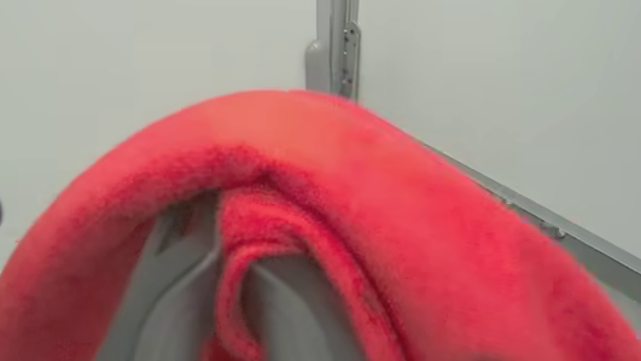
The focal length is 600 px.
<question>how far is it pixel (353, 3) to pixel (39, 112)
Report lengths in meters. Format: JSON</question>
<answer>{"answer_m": 0.535}</answer>
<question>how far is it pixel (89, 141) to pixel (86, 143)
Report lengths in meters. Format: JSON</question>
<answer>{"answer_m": 0.005}</answer>
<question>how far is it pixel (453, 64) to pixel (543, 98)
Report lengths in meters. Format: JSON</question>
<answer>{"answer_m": 0.151}</answer>
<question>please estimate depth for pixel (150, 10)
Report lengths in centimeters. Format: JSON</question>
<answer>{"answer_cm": 71.0}</answer>
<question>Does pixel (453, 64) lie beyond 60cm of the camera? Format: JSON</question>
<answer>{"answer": true}</answer>
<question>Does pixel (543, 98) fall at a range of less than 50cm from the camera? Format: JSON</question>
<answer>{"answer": false}</answer>
